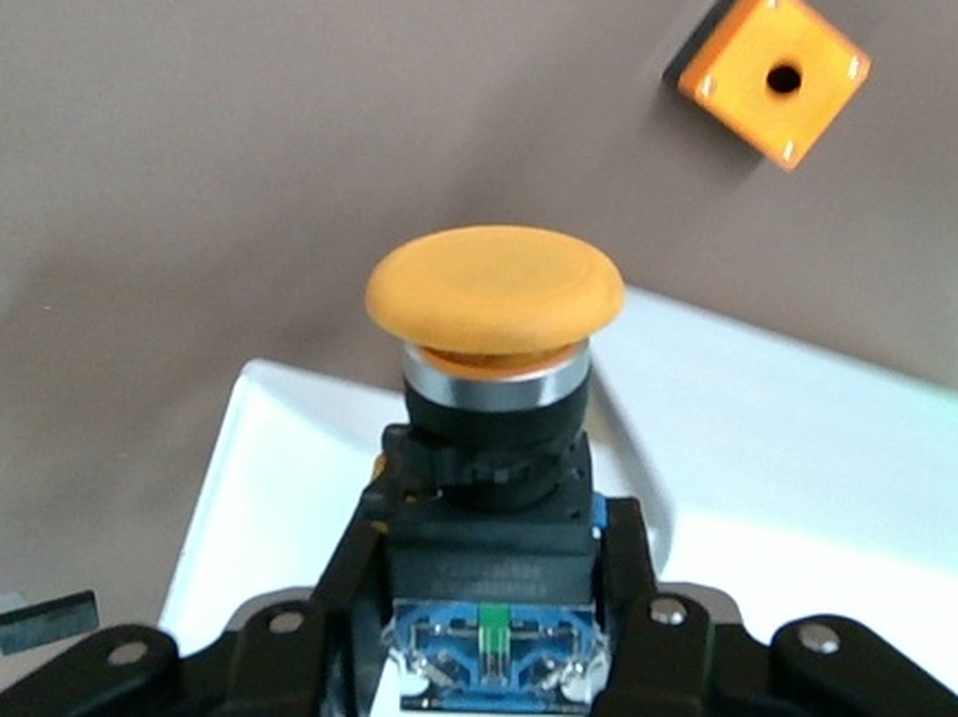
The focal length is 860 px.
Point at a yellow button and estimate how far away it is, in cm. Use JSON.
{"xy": [471, 294], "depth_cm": 13.1}
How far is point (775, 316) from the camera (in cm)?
60.1
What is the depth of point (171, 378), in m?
0.542
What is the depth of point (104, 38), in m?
0.468
